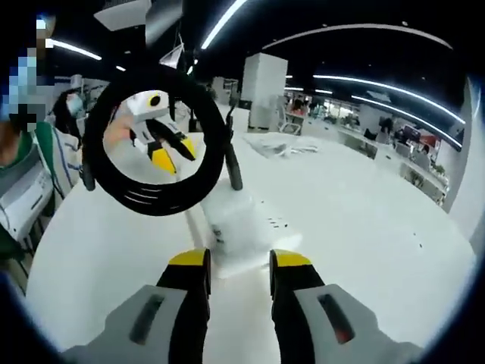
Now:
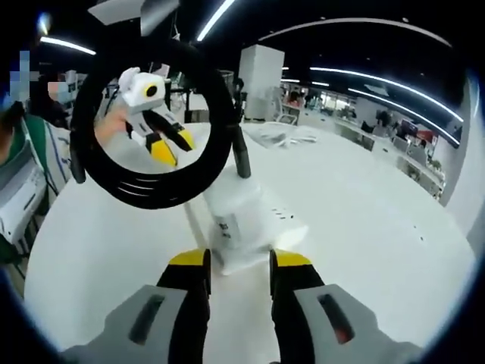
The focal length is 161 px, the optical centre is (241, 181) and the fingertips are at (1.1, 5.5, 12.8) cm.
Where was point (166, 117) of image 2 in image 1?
[169, 126]
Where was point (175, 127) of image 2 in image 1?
[178, 136]
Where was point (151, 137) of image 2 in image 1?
[152, 145]
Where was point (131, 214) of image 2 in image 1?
[134, 219]
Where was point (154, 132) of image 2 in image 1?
[156, 140]
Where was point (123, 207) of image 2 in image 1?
[127, 213]
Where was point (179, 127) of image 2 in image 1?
[182, 135]
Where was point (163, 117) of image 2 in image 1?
[166, 126]
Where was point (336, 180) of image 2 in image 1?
[334, 189]
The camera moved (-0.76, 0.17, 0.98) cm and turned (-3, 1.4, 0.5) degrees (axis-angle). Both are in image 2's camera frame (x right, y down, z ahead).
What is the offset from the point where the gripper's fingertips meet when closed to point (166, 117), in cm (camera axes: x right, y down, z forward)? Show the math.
In image 1: (169, 126)
Lens distortion: too large to triangulate
Depth: about 25.9 cm
Right of the camera: about -14.0 cm
Down from the camera: about -12.1 cm
Offset = (right, down, depth) - fingertips = (-14.0, -12.1, 25.9) - (1.1, 5.5, 12.8) = (-15.1, -17.6, 13.1) cm
Would the fingertips close on that exact spot? no
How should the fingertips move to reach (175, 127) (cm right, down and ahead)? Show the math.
In image 1: (178, 136)
Lens distortion: small
Without the rotation = (178, 136) rotated by (3, -1.4, -0.5) degrees = (172, 127)
Parallax in x = 172 - 175 = -3 px, too small to triangulate
Depth: about 26.3 cm
Right of the camera: about -12.0 cm
Down from the camera: about -9.8 cm
Offset = (right, down, depth) - fingertips = (-12.0, -9.8, 26.3) - (1.1, 5.5, 12.8) = (-13.1, -15.3, 13.5) cm
Would the fingertips close on that exact spot? no
